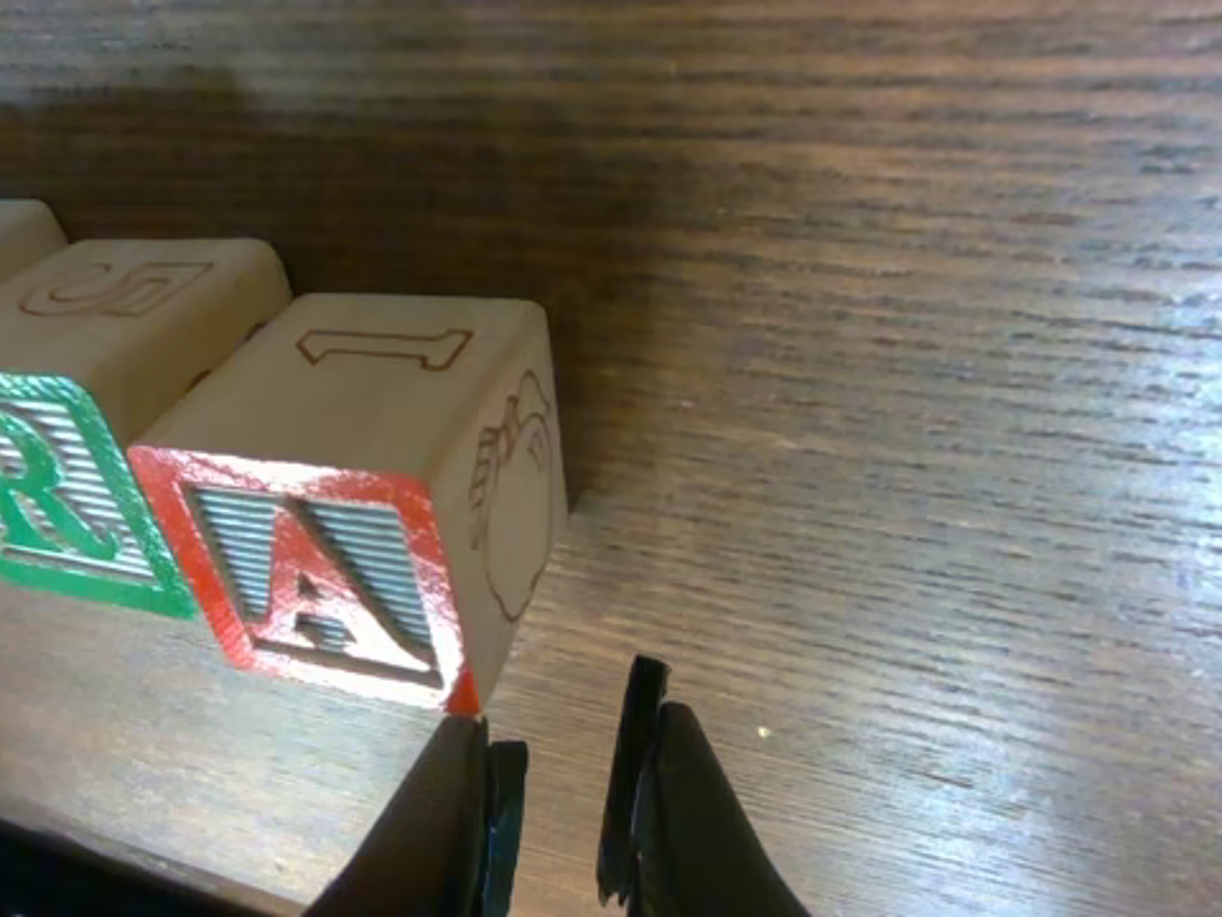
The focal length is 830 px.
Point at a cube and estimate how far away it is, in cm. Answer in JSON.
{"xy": [352, 472], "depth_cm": 6.6}
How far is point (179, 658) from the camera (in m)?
0.16
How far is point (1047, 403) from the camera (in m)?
0.07
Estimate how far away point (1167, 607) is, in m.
0.08
